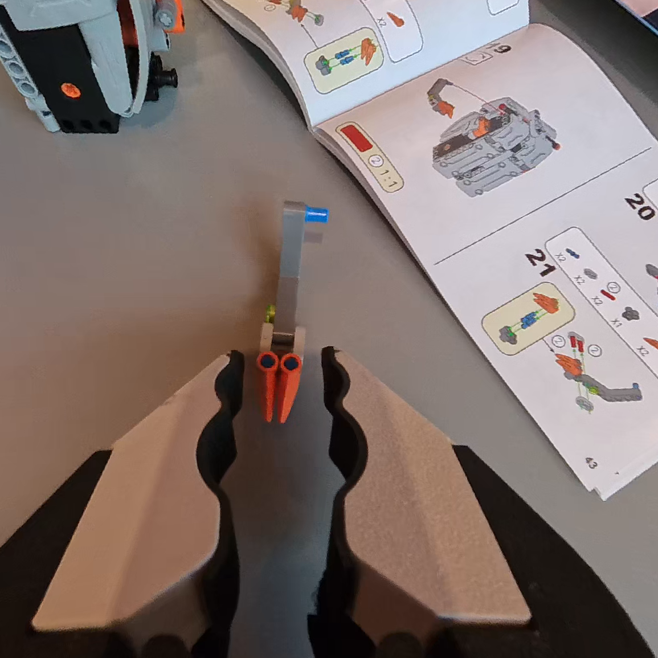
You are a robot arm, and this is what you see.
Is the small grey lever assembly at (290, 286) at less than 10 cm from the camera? no
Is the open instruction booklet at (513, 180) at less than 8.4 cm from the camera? no
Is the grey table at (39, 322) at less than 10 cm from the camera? no
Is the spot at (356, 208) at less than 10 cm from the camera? no
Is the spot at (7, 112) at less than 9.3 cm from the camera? no
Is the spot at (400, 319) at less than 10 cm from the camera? no
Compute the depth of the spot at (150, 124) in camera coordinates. approx. 21.3 cm
